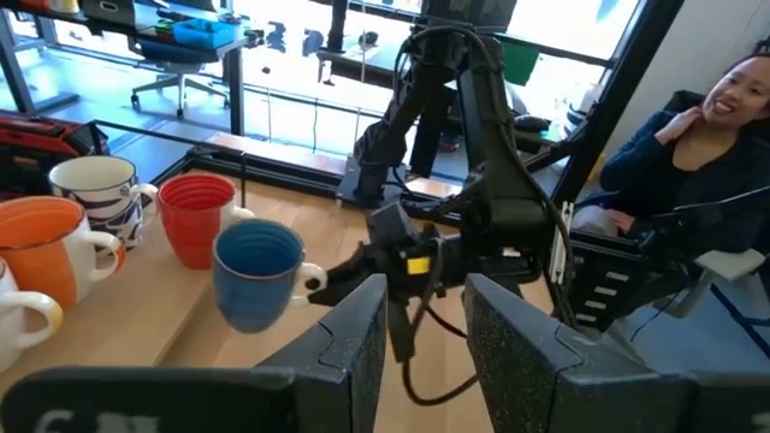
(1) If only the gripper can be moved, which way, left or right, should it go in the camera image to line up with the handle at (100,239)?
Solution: Left
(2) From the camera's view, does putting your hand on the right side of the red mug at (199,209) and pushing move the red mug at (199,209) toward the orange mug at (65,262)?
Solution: Yes
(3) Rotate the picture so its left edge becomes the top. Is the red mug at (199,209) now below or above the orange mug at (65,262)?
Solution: Below
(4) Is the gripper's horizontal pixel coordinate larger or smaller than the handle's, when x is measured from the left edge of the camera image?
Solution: Larger
